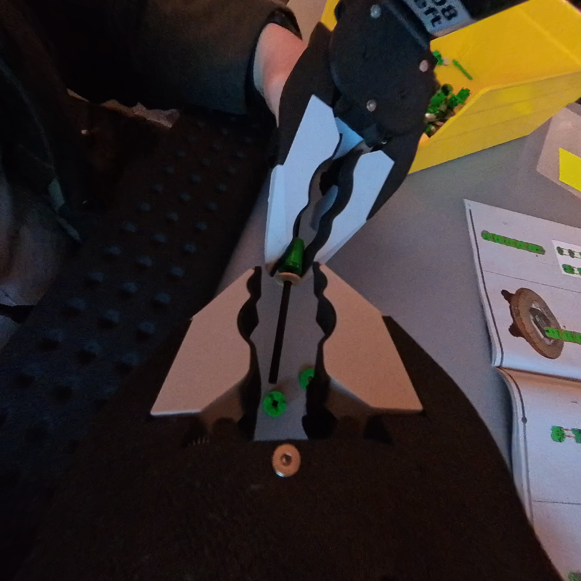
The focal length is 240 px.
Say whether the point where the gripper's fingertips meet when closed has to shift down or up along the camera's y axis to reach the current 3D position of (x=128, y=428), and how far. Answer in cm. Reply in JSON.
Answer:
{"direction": "down", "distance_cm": 4.7}

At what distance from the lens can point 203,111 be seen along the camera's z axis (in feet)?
0.788

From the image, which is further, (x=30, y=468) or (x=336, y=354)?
(x=30, y=468)

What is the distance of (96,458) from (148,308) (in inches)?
5.00

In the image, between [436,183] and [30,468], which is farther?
[436,183]

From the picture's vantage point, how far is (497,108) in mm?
235

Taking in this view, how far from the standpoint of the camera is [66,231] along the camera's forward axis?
24.8cm

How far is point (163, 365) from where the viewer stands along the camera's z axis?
0.075m

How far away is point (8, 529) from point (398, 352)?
7.93 inches

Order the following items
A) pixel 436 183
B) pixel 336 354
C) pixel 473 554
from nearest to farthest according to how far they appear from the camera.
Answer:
pixel 473 554
pixel 336 354
pixel 436 183

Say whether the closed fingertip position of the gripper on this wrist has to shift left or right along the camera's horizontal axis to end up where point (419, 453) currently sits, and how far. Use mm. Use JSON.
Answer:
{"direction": "right", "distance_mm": 30}

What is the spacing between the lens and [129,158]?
314mm

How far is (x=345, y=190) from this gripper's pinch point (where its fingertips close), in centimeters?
6.6

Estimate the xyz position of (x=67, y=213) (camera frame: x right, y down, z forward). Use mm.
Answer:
(-201, -70, 220)

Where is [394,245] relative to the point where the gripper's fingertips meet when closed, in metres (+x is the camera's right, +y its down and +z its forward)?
(0.109, -0.033, 0.098)

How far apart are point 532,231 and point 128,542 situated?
42.4cm

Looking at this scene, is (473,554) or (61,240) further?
(61,240)

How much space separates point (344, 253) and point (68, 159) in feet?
0.726

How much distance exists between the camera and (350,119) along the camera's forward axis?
0.153 meters

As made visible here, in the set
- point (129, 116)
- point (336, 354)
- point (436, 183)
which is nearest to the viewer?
point (336, 354)

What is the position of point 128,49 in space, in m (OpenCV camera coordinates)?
(-0.155, -0.230, 0.232)

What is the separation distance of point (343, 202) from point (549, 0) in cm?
45.1

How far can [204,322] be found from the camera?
0.093 meters

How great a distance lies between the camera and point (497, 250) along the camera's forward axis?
273 millimetres

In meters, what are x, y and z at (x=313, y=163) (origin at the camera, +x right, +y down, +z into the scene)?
(0.013, -0.075, 0.143)

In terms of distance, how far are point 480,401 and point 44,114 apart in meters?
0.372

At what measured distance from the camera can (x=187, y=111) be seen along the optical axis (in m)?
0.237
